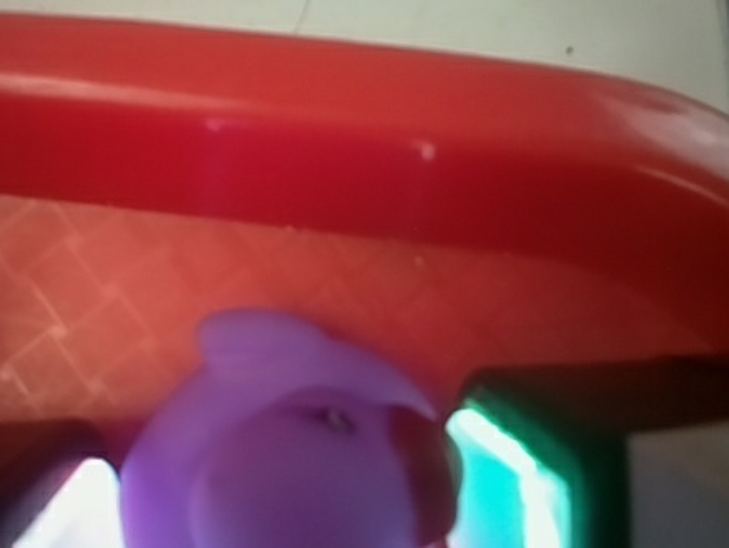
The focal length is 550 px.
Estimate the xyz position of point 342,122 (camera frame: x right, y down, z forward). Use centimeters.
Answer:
(-0.2, -1.6, 5.7)

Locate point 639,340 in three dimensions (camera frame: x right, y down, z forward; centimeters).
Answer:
(3.5, 0.8, 7.4)

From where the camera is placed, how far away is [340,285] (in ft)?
0.23

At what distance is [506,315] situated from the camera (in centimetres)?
7.2

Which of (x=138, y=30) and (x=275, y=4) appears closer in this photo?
(x=138, y=30)

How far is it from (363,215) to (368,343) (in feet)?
0.05

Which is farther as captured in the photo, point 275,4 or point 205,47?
point 275,4

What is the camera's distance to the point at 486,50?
0.08 meters

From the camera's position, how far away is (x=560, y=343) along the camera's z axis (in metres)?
0.07

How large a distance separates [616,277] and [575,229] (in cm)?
1.1

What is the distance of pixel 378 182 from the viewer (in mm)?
63

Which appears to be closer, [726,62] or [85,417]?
[85,417]

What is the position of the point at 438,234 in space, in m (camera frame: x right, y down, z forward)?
(0.009, -0.005, 0.070)

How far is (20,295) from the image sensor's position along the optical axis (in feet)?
0.21

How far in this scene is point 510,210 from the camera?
0.07 meters

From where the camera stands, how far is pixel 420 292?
0.235 ft

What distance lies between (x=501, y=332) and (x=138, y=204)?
49mm

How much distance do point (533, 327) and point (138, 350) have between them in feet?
0.16

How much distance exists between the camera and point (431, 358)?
71 millimetres

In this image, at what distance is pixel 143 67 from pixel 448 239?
4.1cm
